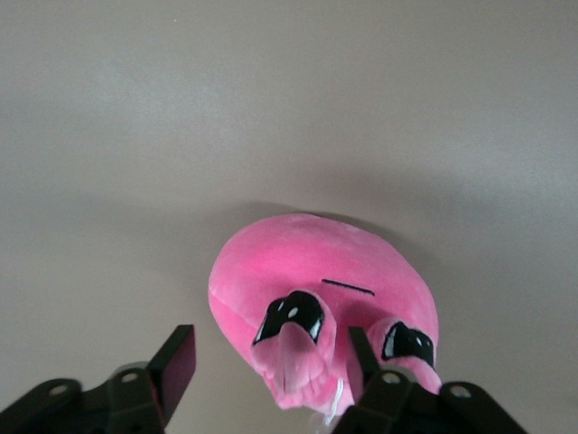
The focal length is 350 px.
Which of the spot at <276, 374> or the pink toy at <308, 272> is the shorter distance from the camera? The spot at <276, 374>, by the look of it.
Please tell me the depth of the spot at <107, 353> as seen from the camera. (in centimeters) Approximately 38.8cm.
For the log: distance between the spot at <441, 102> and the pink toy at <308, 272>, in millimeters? Roughly 211mm in a straight line.
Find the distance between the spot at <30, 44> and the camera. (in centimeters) Estimated at 32.0cm.
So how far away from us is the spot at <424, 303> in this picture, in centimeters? Depth: 25.2cm.
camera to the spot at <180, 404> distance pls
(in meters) I'd estimate 0.399m.
